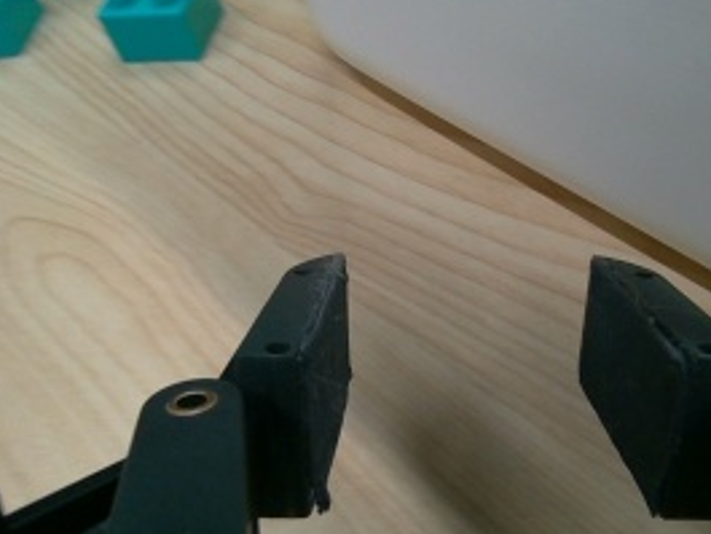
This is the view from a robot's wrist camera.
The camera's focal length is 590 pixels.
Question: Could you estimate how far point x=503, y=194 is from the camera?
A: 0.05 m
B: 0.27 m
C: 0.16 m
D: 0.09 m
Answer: C

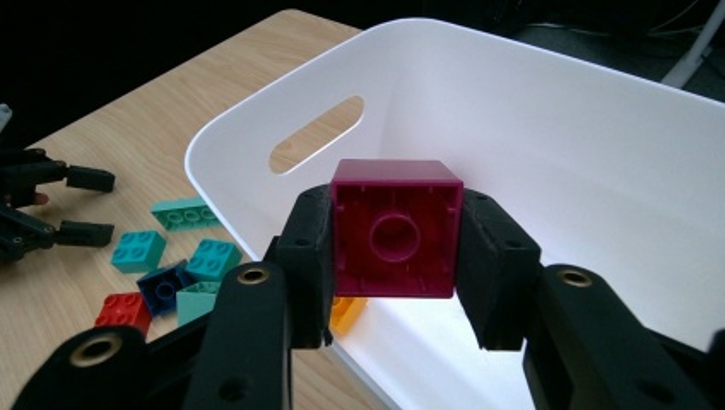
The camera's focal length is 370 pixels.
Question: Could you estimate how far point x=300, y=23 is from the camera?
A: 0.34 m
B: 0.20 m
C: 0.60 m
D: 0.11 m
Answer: C

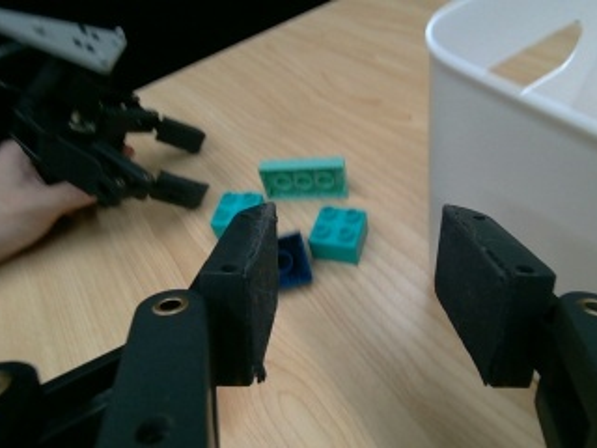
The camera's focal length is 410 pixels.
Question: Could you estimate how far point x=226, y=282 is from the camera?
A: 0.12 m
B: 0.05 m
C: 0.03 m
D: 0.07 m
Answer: D

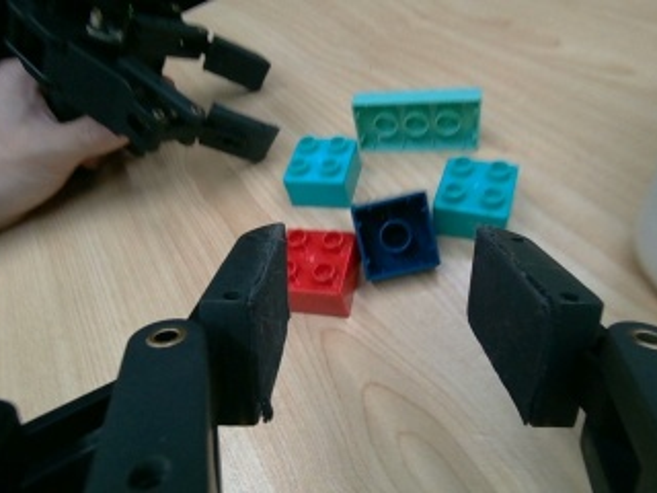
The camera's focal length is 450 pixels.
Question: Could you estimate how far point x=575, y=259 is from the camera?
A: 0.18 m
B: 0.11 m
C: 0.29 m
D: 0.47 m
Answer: A

